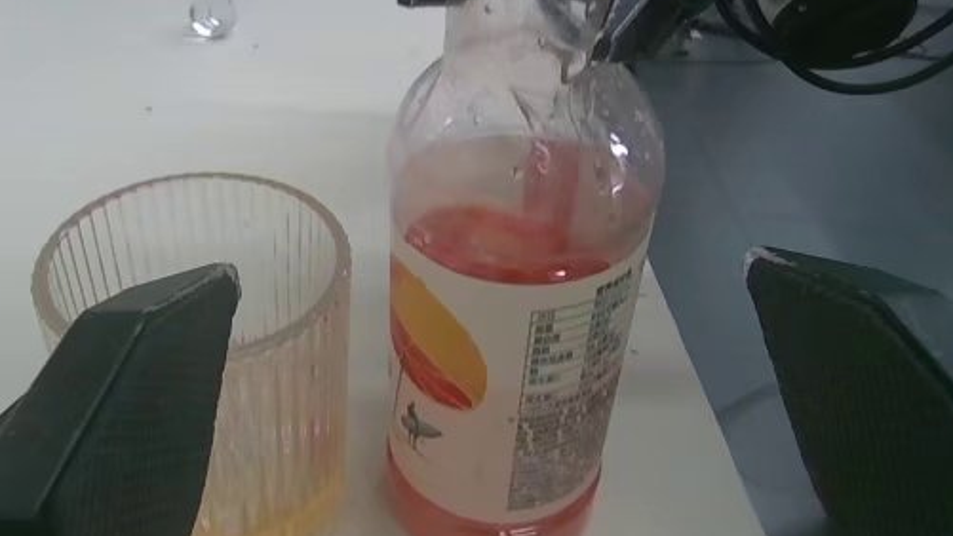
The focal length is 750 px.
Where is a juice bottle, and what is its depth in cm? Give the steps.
Location: (525, 145)
Opposite edges: (390, 153), (662, 169)
Apparent span = sqrt((662 - 390)^2 + (169 - 153)^2) = 272 px
Real span ≈ 5.9 cm
Distance = focal length * real span / apparent span = 750 * 5.9 / 272 = 16.3 cm
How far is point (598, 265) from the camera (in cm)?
16.0
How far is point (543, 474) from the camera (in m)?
0.186
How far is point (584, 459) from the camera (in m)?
0.193
